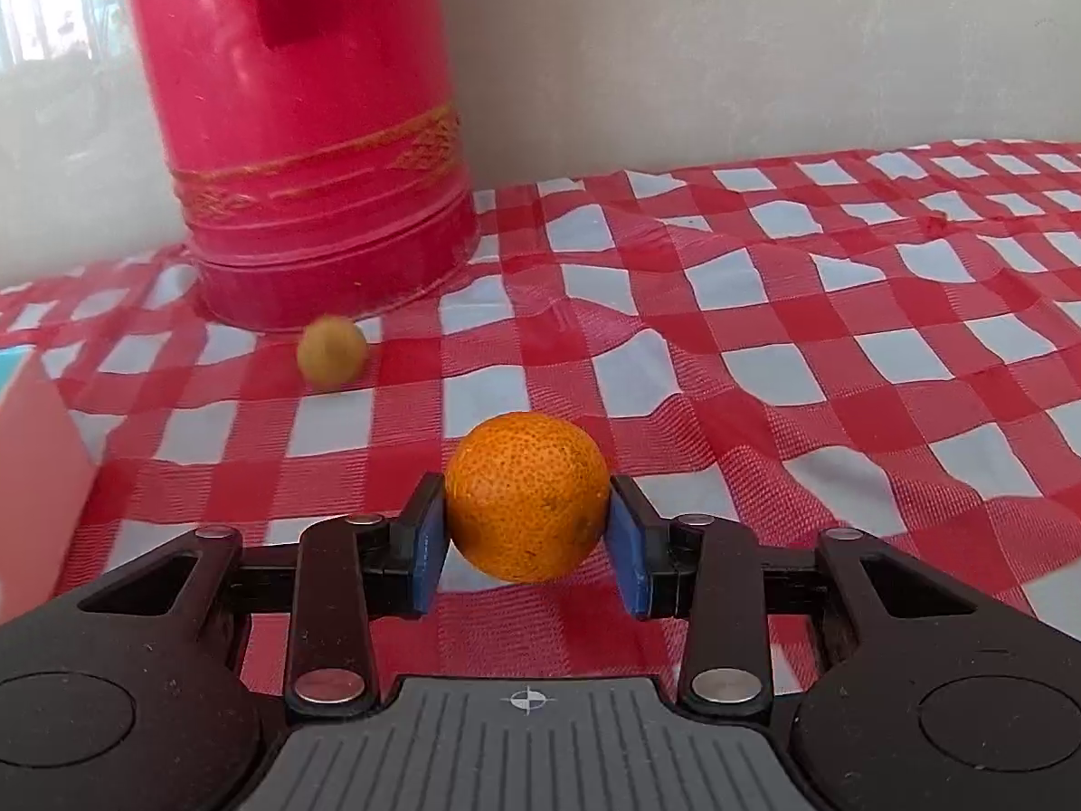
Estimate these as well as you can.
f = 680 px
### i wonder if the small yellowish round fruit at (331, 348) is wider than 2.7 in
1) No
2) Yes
1)

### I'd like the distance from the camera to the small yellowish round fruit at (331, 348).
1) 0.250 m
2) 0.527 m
1)

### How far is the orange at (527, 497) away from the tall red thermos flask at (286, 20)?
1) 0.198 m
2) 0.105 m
1)

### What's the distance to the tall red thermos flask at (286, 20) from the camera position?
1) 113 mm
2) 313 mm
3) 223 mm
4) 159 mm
3)

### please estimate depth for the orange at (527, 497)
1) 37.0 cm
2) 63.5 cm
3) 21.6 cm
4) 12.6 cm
4)

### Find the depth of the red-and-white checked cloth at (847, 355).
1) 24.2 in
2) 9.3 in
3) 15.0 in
2)

